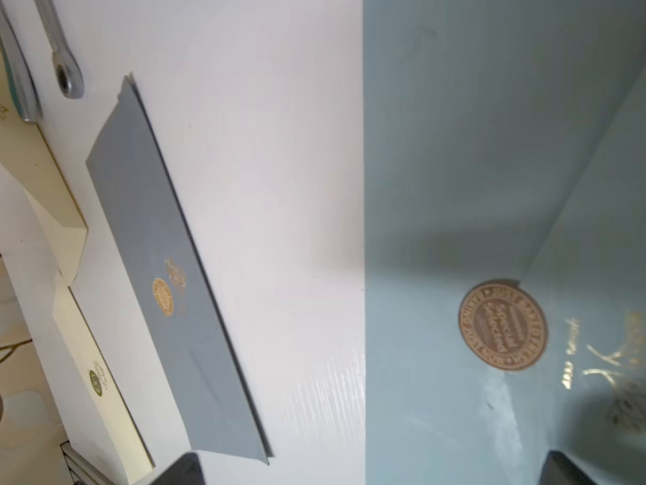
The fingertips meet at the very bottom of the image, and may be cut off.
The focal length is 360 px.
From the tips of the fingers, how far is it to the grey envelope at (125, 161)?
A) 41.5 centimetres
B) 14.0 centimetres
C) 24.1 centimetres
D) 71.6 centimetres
C

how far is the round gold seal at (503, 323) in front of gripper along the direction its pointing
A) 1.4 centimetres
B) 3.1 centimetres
B

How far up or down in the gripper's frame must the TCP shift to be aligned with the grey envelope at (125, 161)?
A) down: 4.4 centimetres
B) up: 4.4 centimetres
B

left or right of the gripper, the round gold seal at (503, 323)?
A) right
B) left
A

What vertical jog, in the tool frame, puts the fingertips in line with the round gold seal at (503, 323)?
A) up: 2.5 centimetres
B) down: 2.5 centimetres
A

